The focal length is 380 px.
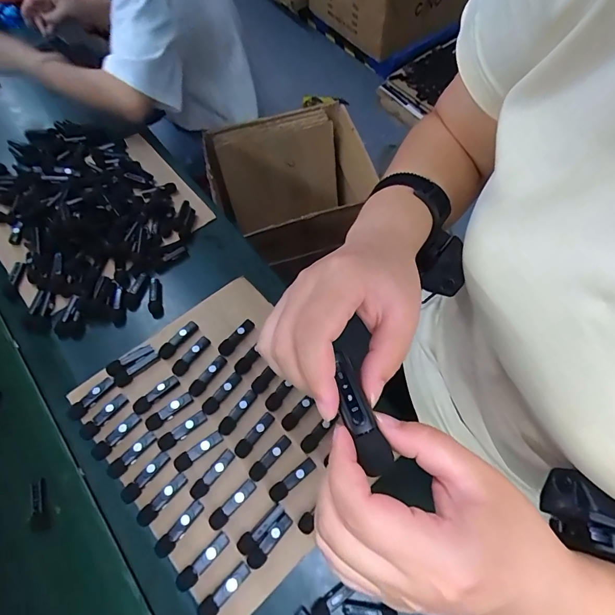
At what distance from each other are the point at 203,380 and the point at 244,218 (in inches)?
25.75

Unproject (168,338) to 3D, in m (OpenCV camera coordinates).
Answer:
(-0.199, 0.044, 0.549)

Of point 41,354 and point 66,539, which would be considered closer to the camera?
point 66,539

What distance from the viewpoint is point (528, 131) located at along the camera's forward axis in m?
0.214

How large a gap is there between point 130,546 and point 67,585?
7.3 cm

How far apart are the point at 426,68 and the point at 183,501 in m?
1.795

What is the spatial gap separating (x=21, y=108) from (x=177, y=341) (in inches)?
28.94

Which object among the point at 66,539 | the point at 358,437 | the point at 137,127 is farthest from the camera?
the point at 137,127

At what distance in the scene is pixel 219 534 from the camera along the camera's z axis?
445 mm

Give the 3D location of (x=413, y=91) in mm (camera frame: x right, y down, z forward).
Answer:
(442, -903, 1611)

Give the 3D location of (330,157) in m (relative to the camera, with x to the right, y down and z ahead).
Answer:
(0.062, -0.407, 1.045)

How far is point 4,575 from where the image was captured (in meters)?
0.452

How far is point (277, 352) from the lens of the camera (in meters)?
0.206

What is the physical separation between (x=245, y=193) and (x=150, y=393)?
0.679 m

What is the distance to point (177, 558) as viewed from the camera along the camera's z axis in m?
0.434

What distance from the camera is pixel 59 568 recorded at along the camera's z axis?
46.9 centimetres

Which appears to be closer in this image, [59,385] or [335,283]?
[335,283]

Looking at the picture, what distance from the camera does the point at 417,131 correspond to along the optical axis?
366 mm

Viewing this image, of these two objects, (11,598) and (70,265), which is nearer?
(11,598)

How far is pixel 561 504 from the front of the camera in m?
0.236

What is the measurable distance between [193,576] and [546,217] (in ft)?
1.568

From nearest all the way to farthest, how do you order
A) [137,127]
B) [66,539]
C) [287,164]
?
[66,539]
[137,127]
[287,164]

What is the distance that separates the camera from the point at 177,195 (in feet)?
2.457
